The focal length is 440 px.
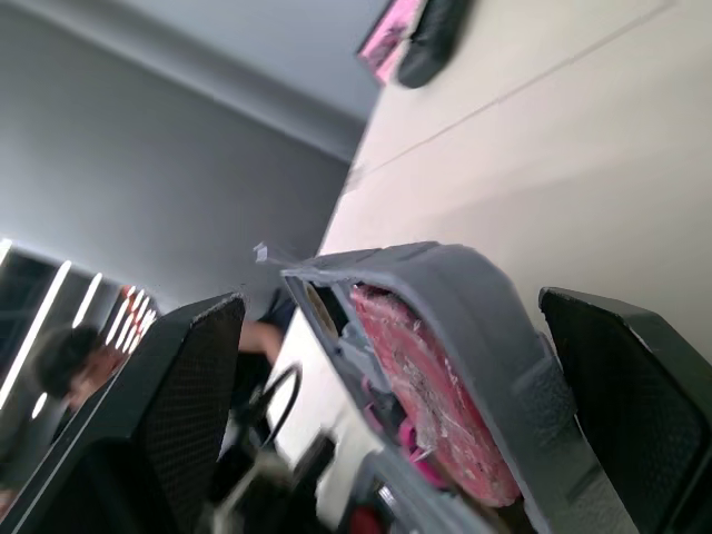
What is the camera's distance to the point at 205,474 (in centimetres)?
7.2

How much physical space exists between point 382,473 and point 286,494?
0.063 m

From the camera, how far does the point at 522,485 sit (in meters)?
0.081

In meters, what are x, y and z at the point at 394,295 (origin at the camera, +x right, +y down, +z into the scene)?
(0.008, 0.006, 0.097)

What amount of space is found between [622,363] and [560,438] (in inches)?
0.84

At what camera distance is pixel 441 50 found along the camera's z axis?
0.467 m

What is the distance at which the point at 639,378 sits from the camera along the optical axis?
0.218 feet

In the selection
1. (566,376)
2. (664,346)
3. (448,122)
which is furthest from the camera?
(448,122)

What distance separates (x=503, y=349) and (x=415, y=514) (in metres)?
0.198

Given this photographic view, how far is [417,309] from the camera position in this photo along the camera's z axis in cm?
8.0

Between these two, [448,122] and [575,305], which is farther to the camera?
[448,122]

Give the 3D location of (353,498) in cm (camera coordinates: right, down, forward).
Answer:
(-0.3, 15.4, 28.9)

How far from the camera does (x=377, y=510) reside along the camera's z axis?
271mm

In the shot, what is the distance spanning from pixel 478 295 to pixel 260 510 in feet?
0.823

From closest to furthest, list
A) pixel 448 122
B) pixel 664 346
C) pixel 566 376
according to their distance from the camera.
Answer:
pixel 664 346
pixel 566 376
pixel 448 122

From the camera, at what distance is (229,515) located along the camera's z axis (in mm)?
261

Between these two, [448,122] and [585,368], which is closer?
[585,368]

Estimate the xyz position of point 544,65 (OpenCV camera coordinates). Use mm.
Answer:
(128, -139, 295)

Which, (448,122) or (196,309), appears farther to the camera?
(448,122)

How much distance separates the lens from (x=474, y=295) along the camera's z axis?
0.081 meters

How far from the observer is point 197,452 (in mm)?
69

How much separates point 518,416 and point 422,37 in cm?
51.3

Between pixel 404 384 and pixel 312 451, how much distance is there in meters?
0.203
